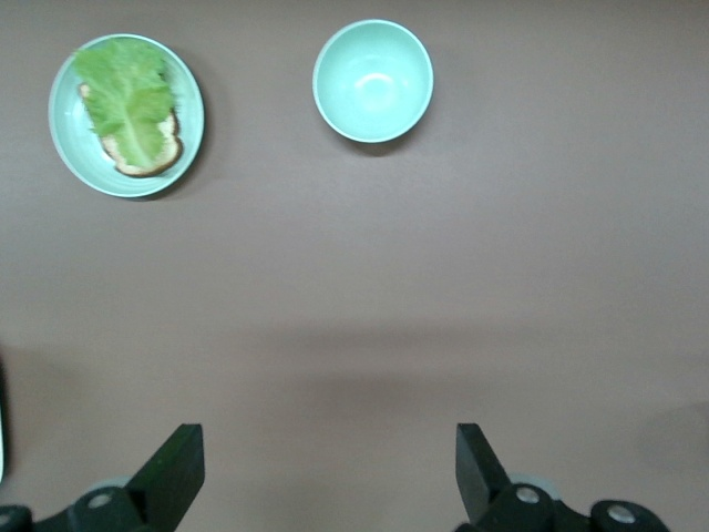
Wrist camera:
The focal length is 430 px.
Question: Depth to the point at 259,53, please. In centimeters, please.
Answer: 53.4

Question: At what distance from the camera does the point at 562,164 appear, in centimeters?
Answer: 52.1

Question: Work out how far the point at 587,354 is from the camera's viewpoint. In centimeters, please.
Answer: 54.4

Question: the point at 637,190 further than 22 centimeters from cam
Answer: Yes

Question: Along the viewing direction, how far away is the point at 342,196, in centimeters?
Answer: 54.6

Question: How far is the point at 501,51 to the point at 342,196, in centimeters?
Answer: 25.8

